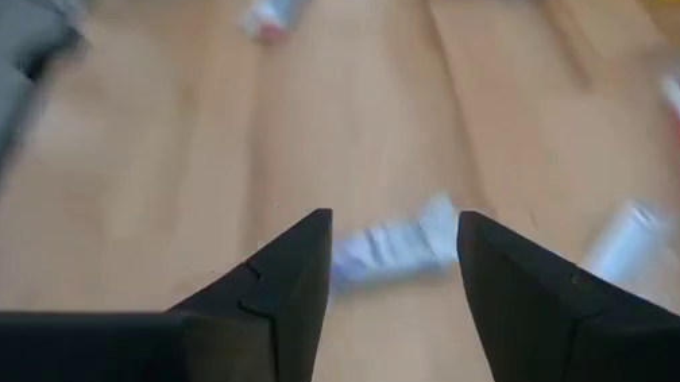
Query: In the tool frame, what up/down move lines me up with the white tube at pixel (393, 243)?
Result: The gripper's vertical error to the white tube at pixel (393, 243), expressed in its own frame, is 2.4 in down.
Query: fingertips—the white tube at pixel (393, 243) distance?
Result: The fingertips are 4.2 in from the white tube at pixel (393, 243).
